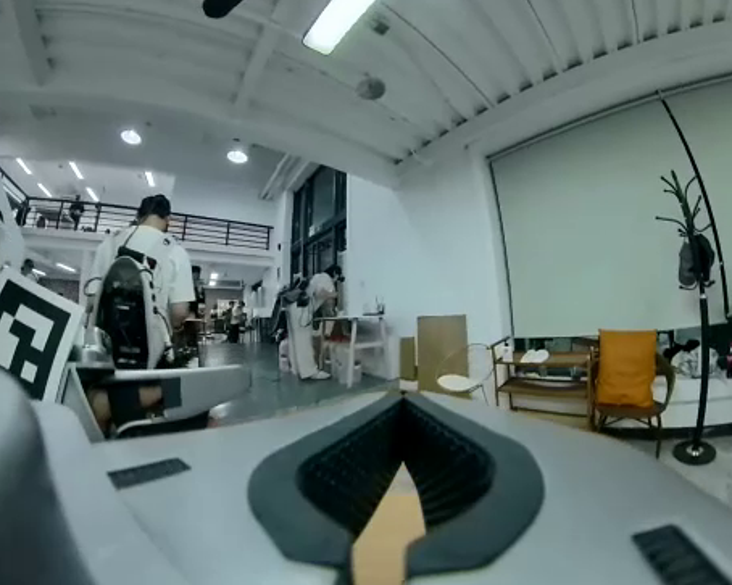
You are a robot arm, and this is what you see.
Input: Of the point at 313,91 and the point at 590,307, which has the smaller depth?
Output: The point at 590,307.
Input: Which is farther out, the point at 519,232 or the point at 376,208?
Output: The point at 376,208.
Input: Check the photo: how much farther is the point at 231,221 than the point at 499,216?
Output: 12.3 feet.
